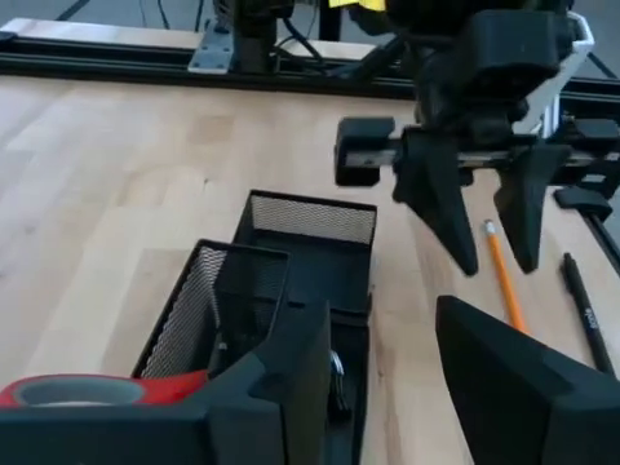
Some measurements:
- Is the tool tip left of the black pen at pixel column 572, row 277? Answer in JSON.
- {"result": true}
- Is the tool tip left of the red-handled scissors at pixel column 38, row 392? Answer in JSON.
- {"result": false}
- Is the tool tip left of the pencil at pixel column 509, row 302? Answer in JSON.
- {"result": true}
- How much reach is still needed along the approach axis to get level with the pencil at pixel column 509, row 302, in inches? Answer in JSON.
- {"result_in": 8.0}
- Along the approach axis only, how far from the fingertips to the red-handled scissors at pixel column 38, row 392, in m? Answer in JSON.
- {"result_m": 0.015}
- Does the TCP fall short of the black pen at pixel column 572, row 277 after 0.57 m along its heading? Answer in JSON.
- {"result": false}
